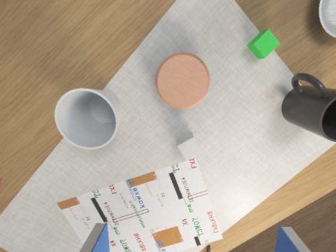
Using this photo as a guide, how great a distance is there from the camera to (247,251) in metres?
1.26

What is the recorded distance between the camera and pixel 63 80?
1.227 feet

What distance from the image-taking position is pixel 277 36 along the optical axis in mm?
360

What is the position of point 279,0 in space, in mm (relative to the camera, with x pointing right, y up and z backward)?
(168, 186, -348)

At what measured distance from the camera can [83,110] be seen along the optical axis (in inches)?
14.21

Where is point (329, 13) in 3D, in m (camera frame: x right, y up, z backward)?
(0.248, 0.169, -0.348)

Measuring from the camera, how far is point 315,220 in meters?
1.21

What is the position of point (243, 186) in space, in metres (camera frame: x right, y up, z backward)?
(0.153, -0.126, -0.426)

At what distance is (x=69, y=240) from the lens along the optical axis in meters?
0.46

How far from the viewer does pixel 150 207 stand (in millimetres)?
436

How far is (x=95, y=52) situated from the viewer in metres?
0.36

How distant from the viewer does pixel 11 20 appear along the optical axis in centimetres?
35.2
